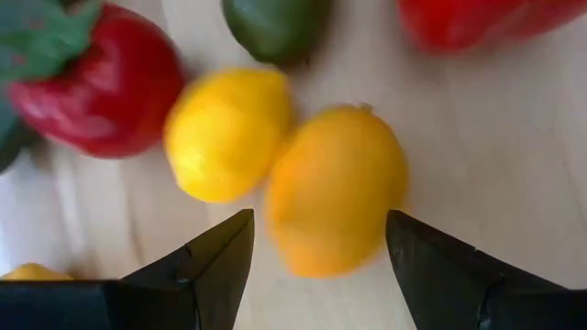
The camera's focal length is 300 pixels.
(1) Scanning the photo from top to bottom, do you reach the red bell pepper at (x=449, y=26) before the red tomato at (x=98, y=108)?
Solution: yes
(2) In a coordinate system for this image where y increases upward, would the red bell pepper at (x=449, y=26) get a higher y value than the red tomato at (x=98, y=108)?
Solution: yes
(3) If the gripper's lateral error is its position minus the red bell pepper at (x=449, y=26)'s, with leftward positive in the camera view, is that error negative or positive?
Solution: positive
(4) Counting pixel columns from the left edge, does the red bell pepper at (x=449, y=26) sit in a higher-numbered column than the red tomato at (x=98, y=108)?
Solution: yes
